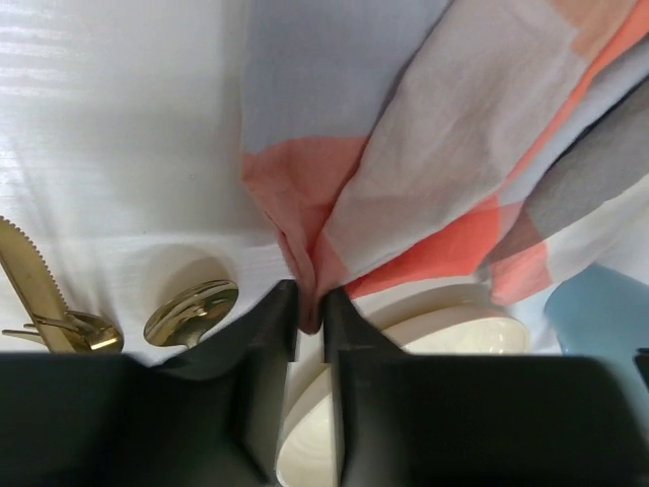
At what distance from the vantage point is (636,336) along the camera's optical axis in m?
0.265

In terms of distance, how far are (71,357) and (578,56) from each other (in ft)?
0.481

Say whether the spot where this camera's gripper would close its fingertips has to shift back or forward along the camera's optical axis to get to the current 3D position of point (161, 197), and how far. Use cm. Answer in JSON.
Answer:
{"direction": "back", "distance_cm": 2.0}

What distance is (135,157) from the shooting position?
119 millimetres

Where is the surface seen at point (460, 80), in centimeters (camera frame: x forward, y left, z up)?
(12.7, -4.4, 5.3)

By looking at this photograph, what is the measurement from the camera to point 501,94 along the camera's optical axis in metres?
0.125

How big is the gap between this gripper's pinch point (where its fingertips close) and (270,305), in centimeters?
3.5

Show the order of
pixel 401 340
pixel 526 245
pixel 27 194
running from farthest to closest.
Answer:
pixel 401 340 → pixel 526 245 → pixel 27 194

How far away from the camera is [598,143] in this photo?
16.5 cm

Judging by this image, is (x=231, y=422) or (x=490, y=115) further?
(x=490, y=115)

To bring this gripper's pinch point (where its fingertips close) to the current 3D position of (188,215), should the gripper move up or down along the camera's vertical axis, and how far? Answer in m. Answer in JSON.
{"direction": "up", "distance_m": 0.028}

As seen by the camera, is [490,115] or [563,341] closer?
[490,115]

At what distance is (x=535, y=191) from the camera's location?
0.180 m

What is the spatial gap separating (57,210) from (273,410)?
0.089 metres

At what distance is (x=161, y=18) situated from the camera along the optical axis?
99 mm

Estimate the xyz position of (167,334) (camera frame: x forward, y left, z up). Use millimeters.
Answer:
(161, 64, -35)

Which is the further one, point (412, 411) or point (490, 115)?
point (490, 115)

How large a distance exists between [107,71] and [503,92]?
11.5cm

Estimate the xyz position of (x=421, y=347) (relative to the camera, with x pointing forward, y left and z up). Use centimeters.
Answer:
(26.4, -6.4, -6.6)

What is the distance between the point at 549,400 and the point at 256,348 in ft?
0.209

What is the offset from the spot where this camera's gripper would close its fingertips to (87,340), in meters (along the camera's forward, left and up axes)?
(0.001, 0.084, -0.019)

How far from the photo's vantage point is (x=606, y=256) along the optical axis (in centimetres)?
30.7

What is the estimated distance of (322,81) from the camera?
0.405 ft

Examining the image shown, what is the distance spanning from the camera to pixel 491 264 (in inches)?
7.81

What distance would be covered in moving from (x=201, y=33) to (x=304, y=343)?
0.529ft

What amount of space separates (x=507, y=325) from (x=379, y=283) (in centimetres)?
15.3

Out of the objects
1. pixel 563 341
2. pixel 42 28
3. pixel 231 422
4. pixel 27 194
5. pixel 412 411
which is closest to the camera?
pixel 412 411
